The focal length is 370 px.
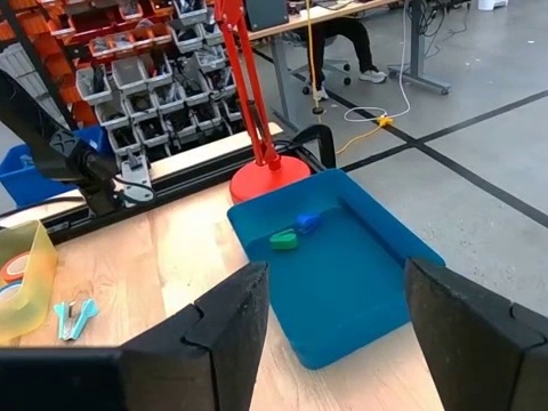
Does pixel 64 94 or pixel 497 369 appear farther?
pixel 64 94

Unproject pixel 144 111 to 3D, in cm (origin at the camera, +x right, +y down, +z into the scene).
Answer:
(-77.5, -56.8, 228.9)

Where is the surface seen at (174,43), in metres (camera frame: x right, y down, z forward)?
(-0.578, -0.943, 2.204)

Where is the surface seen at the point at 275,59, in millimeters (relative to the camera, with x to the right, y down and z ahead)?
(17, -1047, 2670)

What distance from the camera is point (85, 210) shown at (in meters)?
0.712

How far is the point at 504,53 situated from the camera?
129.82 inches

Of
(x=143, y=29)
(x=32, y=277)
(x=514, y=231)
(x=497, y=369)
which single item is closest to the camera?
(x=497, y=369)

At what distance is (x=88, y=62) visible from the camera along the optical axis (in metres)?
2.205

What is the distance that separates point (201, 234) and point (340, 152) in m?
1.934

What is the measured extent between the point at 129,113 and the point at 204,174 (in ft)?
5.637

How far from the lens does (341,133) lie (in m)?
2.630

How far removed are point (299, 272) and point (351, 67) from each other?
3461mm

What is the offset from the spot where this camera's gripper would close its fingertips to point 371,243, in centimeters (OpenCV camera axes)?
(12.0, 3.5, 40.7)

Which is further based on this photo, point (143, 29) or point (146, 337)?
point (143, 29)

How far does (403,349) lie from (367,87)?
3.176 metres

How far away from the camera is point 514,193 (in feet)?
5.743

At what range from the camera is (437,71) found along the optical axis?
10.644ft

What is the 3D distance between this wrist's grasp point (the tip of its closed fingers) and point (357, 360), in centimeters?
32.3

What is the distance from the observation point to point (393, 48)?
12.996 feet

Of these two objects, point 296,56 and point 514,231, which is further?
point 296,56

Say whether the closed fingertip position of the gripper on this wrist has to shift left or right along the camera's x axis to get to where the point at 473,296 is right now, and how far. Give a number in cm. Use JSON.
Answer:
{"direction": "right", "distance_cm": 2.3}

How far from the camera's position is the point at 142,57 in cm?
218.6

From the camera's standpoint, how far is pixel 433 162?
210.8 cm

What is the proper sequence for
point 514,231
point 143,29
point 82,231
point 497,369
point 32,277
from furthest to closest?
point 143,29
point 514,231
point 82,231
point 32,277
point 497,369

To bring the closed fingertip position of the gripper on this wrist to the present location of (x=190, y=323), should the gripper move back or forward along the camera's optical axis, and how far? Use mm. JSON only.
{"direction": "back", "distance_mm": 41}

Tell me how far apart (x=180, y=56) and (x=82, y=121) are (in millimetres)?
832

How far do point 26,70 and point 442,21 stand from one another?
4454 mm
